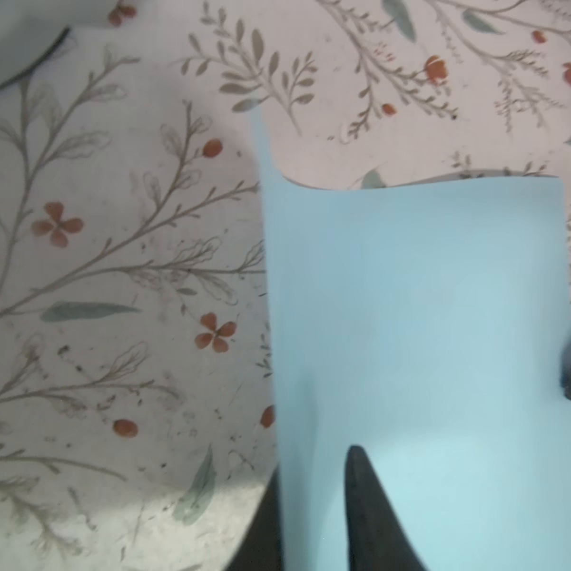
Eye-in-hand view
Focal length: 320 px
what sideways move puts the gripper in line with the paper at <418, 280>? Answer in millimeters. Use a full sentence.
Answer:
Compared with the fingertips, the paper at <418, 280> sits off to the side by 42 millimeters to the right.
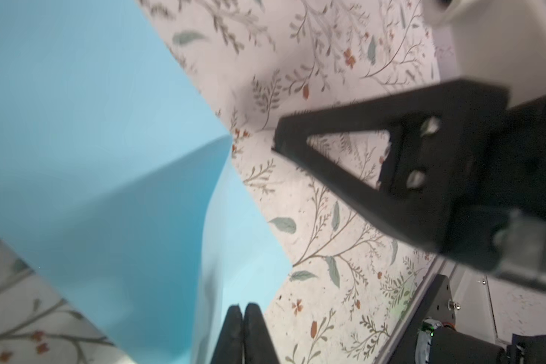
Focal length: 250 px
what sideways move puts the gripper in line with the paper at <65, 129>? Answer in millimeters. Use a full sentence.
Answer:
Compared with the fingertips, the paper at <65, 129> sits off to the side by 69 millimeters to the left.
